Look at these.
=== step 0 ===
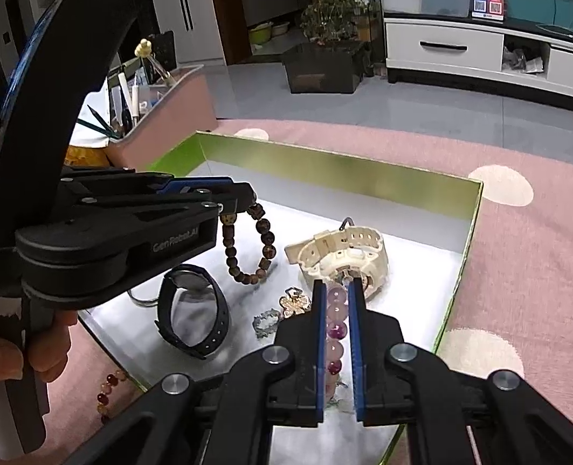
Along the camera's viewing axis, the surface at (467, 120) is 47.6 inches out.
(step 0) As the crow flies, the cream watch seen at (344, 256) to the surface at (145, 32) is 154.1 inches.
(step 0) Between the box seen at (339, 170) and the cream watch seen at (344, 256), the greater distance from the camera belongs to the box.
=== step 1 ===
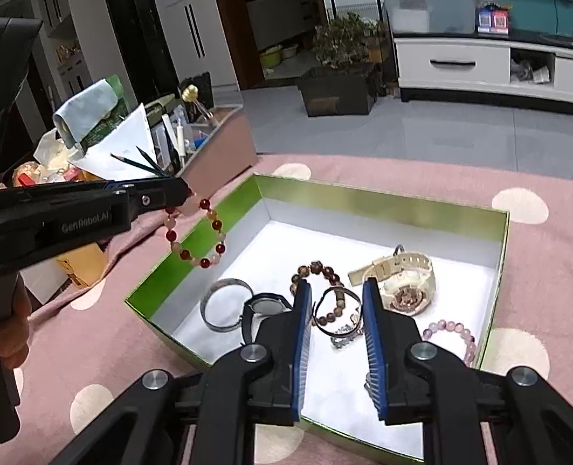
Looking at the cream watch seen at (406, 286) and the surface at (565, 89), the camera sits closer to the cream watch seen at (406, 286).
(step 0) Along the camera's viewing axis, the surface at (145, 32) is 117.3 inches out.
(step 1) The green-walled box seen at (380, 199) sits 11.7 inches from the camera.
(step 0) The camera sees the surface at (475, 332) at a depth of 7.5 inches.
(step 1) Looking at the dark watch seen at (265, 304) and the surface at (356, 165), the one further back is the surface at (356, 165).
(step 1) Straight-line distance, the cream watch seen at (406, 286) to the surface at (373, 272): 1.9 inches.
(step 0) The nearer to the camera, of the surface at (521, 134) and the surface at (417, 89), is the surface at (521, 134).
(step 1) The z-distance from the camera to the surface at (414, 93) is 62.8 inches.
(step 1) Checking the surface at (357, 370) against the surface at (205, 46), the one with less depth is the surface at (357, 370).
